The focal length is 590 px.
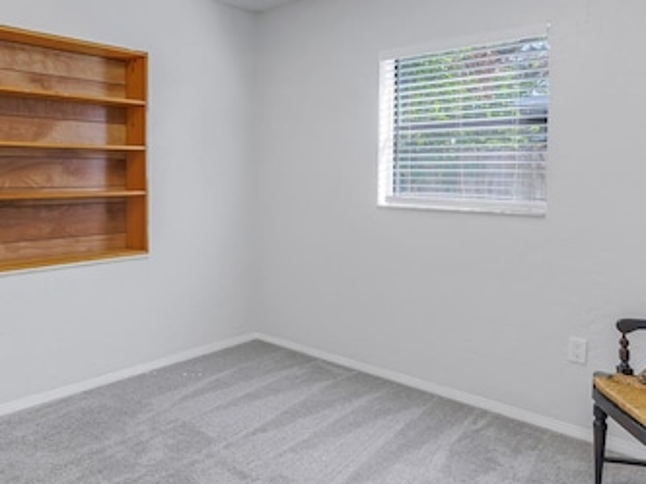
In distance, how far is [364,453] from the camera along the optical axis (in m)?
2.78

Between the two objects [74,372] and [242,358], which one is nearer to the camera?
[74,372]

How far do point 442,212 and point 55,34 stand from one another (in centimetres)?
238

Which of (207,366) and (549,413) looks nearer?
(549,413)

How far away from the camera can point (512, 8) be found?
3.14m

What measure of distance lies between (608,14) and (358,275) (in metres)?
1.91

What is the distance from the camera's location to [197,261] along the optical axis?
398 cm

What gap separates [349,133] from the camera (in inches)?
150

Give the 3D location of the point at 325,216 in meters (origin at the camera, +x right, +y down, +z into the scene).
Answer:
(0.00, -0.17, 3.99)

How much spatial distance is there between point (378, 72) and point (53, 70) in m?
1.95

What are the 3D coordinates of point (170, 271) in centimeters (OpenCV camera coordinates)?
(-102, 19, 378)

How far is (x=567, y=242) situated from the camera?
3092 millimetres

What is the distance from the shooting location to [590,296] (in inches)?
120

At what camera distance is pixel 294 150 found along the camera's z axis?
4.11 m

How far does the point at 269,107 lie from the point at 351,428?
7.56 feet

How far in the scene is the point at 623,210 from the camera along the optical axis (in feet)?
9.59

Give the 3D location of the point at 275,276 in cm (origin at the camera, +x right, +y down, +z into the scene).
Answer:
(-37, 25, 433)

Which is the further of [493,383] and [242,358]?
[242,358]

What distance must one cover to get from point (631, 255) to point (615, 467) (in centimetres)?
92

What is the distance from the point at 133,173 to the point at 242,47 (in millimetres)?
1298

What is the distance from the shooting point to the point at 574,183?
9.98 ft
